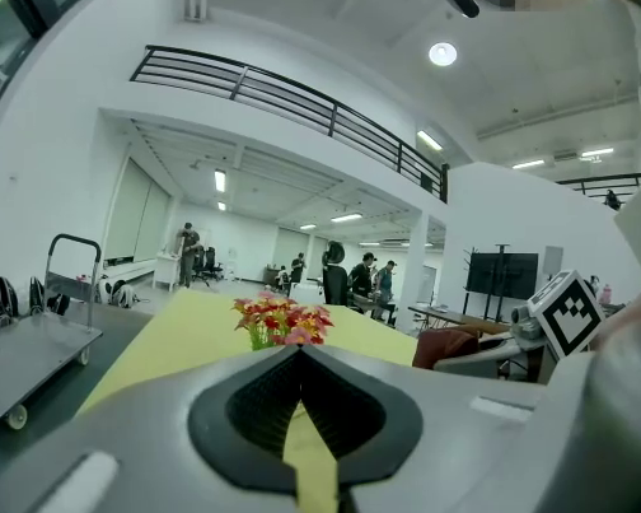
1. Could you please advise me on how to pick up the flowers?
Grip them gently low down by the stems, so the petals aren't crushed.
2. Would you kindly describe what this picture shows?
A wide-angle view from a gripper looks over a yellow surface with a bunch of red and pink flowers, in a large white room with a railed upper level, several people in the background and a flat cart at the left.
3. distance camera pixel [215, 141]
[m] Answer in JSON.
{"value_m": 2.49}
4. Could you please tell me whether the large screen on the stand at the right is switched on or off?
The screen is dark and looks switched off.
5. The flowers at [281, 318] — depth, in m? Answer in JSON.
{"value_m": 0.28}
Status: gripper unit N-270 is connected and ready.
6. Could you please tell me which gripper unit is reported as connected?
The connected gripper unit is N-270.
